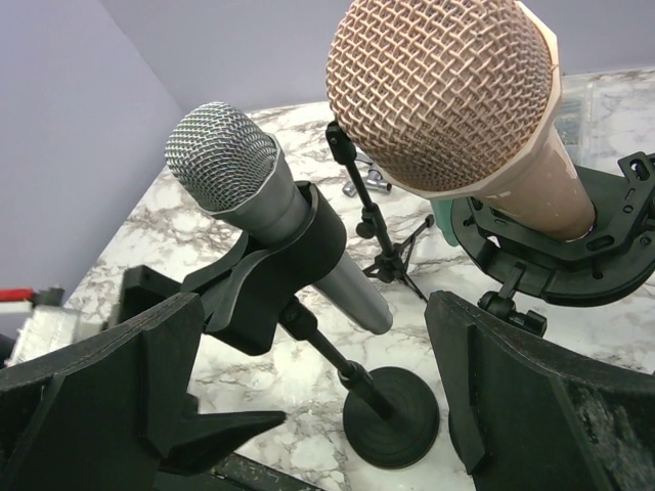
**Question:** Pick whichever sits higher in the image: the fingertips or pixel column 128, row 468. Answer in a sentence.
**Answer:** In the image, the fingertips appear higher than pixel column 128, row 468.

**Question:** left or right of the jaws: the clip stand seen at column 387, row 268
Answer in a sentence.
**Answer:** Relative to the gripper, the clip stand seen at column 387, row 268 is on the right.

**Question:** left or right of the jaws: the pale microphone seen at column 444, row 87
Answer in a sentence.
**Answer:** Relative to the gripper, the pale microphone seen at column 444, row 87 is on the right.

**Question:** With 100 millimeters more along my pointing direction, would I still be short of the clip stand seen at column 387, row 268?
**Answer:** yes

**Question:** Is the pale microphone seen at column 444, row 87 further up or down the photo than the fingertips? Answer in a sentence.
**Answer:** In the photo, the pale microphone seen at column 444, row 87 appears further up.

